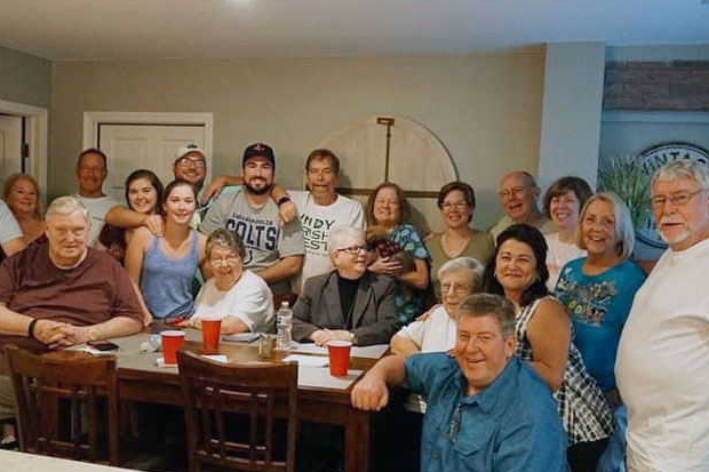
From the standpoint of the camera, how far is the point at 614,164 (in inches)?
169

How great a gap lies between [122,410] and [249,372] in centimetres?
132

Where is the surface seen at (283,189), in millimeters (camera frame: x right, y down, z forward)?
(-453, -294, 4494)

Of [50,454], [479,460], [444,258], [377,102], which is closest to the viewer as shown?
[479,460]

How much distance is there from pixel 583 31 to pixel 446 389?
2.55 meters

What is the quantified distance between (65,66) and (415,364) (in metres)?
4.08

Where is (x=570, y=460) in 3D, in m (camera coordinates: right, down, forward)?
(0.69, 0.72, 2.29)

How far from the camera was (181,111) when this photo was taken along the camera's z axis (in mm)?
5046

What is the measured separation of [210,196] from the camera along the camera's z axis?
439cm

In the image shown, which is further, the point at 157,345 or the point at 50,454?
the point at 157,345

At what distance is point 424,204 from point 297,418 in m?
2.53

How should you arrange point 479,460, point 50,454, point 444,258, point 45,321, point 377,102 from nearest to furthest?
point 479,460 < point 50,454 < point 45,321 < point 444,258 < point 377,102

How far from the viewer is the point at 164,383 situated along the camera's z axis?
2530mm

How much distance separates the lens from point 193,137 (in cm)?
506

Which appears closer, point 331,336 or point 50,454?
point 50,454

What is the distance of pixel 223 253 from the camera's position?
127 inches

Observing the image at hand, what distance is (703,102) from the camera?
13.5 ft

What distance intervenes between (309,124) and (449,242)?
1.51 m

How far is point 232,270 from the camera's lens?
3.26 m

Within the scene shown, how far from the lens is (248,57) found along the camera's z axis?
4.88 m

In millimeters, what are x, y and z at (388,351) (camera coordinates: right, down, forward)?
(140, 485, 2969)

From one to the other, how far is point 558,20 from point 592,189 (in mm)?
1028
